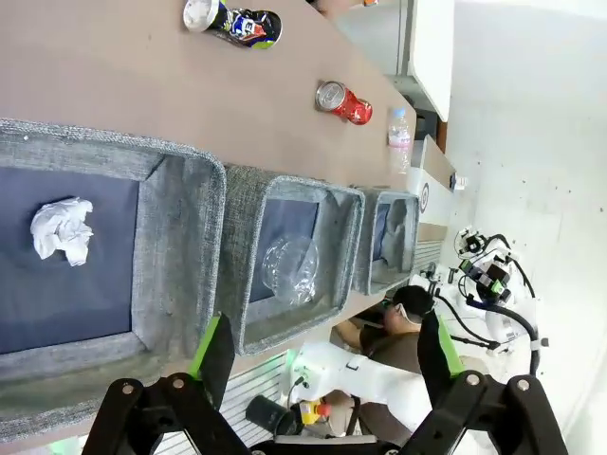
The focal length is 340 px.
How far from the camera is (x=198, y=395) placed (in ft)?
0.301

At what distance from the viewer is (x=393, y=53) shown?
121.0cm

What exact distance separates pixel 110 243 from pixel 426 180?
1839mm

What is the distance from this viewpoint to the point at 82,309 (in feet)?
0.899

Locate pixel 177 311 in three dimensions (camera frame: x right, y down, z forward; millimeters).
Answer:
(-138, 83, 341)

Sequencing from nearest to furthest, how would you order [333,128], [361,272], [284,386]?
[333,128] < [361,272] < [284,386]

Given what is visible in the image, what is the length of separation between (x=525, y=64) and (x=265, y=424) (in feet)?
9.287

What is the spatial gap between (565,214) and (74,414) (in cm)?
355.5

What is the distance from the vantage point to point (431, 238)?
2.267 meters

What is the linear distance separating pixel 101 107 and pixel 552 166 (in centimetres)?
351.3

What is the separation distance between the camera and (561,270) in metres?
2.629

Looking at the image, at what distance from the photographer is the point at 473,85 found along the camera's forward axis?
9.103 ft

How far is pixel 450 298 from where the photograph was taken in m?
1.847

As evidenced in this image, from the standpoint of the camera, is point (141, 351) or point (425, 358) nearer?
point (425, 358)

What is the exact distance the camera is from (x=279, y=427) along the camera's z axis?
77.4 centimetres

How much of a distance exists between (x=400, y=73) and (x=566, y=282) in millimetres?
2755

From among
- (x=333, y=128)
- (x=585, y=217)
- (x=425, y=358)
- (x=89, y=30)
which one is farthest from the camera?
(x=585, y=217)

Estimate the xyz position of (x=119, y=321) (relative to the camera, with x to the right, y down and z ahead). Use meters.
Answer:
(-0.196, 0.092, 0.312)

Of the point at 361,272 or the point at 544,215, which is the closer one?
the point at 361,272

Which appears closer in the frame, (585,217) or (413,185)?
(413,185)

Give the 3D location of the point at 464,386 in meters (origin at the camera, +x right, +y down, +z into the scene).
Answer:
(0.047, 0.047, 0.090)

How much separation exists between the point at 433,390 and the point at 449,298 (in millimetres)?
1927

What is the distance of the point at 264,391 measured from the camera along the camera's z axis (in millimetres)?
838
